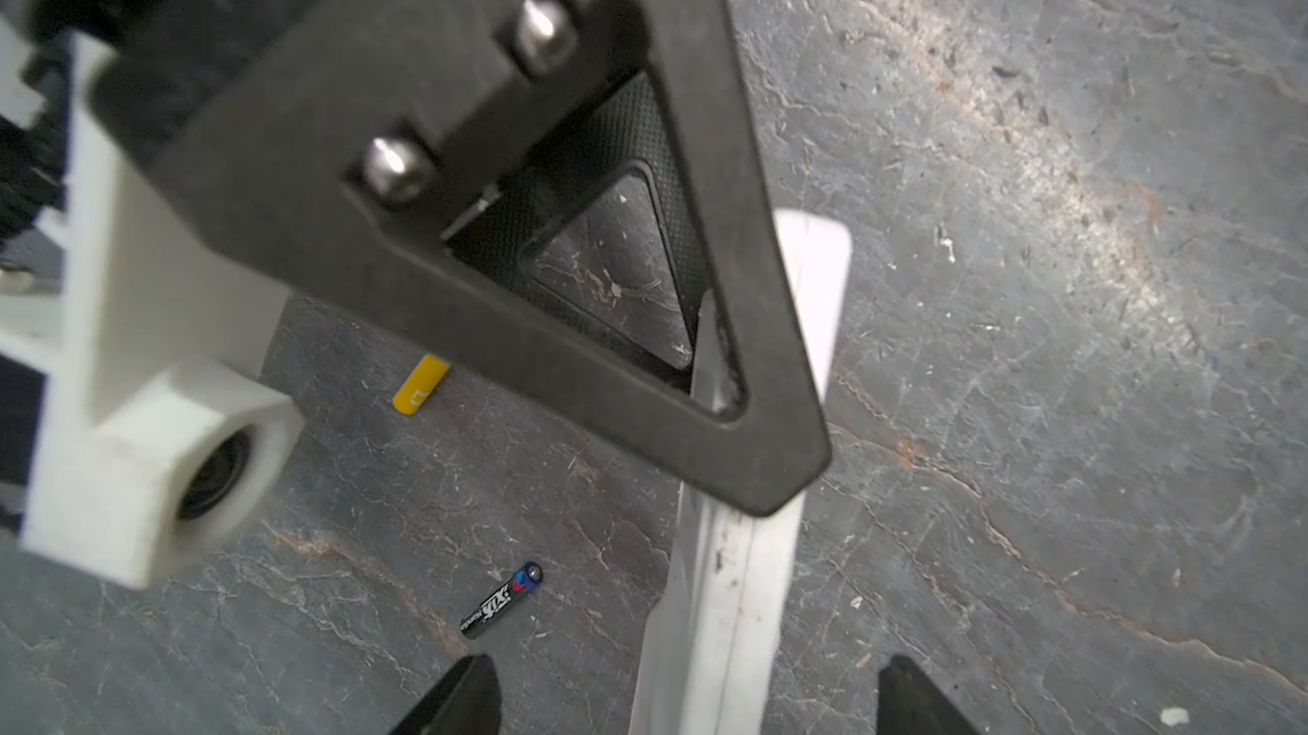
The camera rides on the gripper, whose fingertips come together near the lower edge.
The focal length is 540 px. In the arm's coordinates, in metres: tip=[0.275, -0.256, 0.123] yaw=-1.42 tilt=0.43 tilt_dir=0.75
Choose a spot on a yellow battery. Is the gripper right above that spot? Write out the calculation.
Yellow battery: pixel (426, 379)
Going straight down, the gripper lands at: (678, 691)
Gap right in the image ≈ -0.134 m
Gap up in the image ≈ 0.038 m
Image right, in the arm's axes = (cos(yaw), sin(yaw)) = (cos(-1.42), sin(-1.42)) = (0.150, -0.989)
Image up, in the arm's axes = (-sin(yaw), cos(yaw)) = (0.989, 0.150)
Move = gap right × image right + gap up × image up = -0.134 × (0.150, -0.989) + 0.038 × (0.989, 0.150) = (0.017, 0.138) m
Goal = tip + move = (0.275, -0.256) + (0.017, 0.138) = (0.292, -0.118) m
Distance to move = √(0.017² + 0.138²) = 0.139 m
Lined up (within 0.02 m)? 0.139 ≥ 0.02, so no
